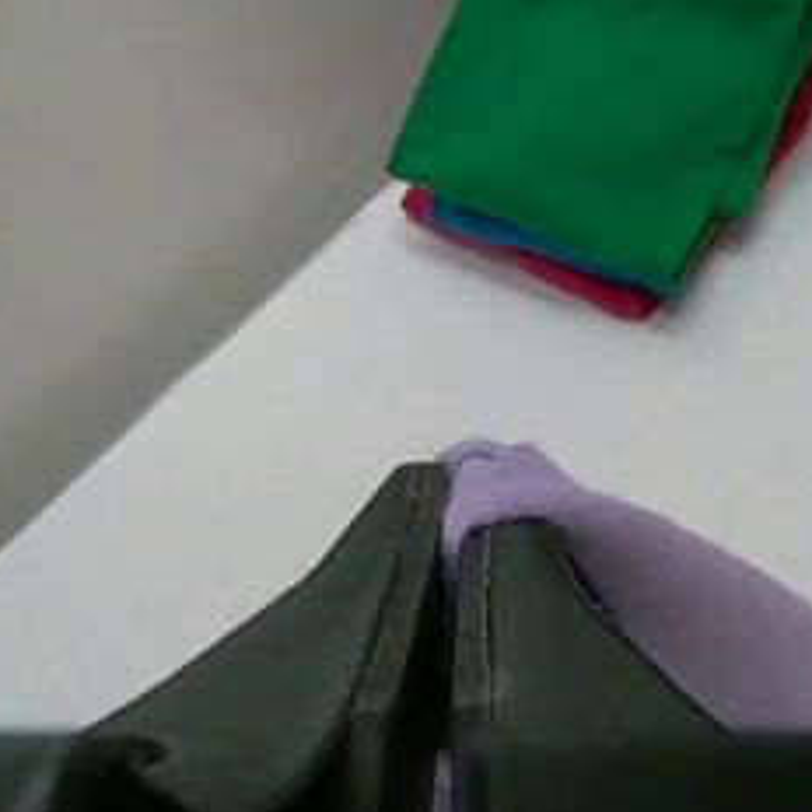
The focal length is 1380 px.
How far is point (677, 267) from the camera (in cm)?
80.7
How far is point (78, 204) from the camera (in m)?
0.890
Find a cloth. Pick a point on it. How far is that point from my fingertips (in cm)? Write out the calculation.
Where the fingertips would meet: at (460, 502), depth ≈ 14.9 cm
Cloth: at (614, 75), depth ≈ 83.5 cm
Forward = object depth - fingertip depth = 83.5 - 14.9 = 68.6 cm
Right of the fingertips ≈ 6.4 cm
Down from the fingertips ≈ -18.4 cm
Total distance = √(forward² + right² + down²) = √(68.6² + 6.4² + (-18.4)²) = 71.3 cm
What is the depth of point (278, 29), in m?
0.929
